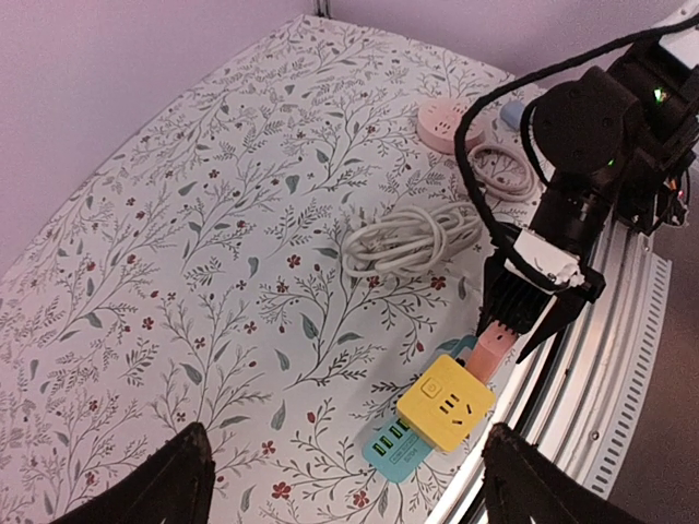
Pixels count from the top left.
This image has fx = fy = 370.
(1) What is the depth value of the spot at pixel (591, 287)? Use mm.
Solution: 237 mm.
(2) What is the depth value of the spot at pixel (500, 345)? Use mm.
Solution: 289 mm.
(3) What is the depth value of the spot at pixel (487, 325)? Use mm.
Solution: 306 mm.
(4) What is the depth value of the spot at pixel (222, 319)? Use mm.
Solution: 405 mm.
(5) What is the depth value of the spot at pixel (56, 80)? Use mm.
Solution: 404 mm.
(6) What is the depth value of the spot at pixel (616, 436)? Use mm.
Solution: 303 mm.
